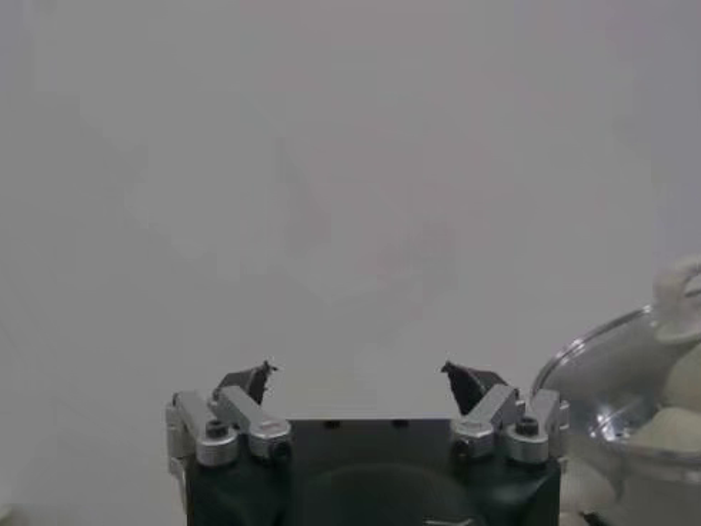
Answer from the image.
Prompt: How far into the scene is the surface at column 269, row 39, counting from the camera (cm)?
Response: 62.9

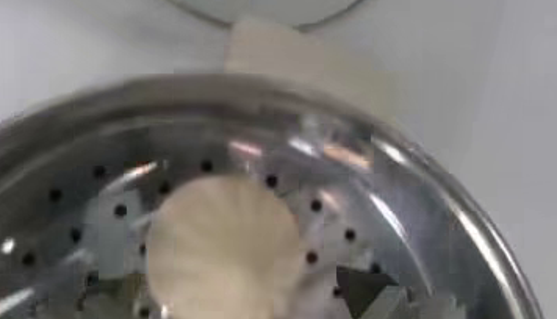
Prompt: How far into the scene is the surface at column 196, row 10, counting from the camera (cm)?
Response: 42.3

